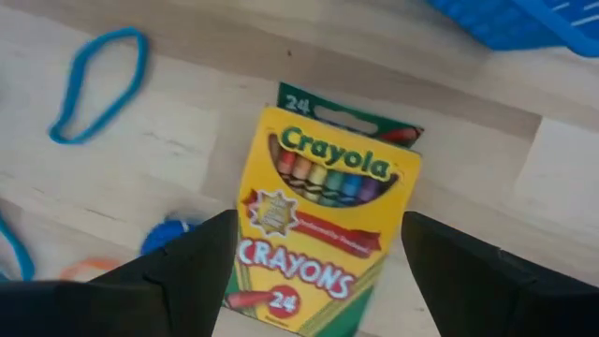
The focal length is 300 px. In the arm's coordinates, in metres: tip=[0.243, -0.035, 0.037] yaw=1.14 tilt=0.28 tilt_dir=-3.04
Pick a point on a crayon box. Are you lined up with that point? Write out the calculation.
Crayon box: pixel (329, 178)
Where the gripper would land: (331, 205)
Offset right in the image ≈ -0.001 m
Offset up in the image ≈ 0.013 m
Image right, in the arm's axes = (cos(yaw), sin(yaw)) = (cos(1.14), sin(1.14)) = (0.418, 0.909)
Image up, in the arm's axes = (-sin(yaw), cos(yaw)) = (-0.909, 0.418)
Move = offset right × image right + offset up × image up = -0.001 × (0.418, 0.909) + 0.013 × (-0.909, 0.418) = (-0.012, 0.005) m
Goal = tip + move = (0.243, -0.035) + (-0.012, 0.005) = (0.231, -0.030) m
Distance to move = √((-0.012)² + 0.005²) = 0.013 m
Lined up (within 0.02 m)? 0.013 < 0.02, so yes
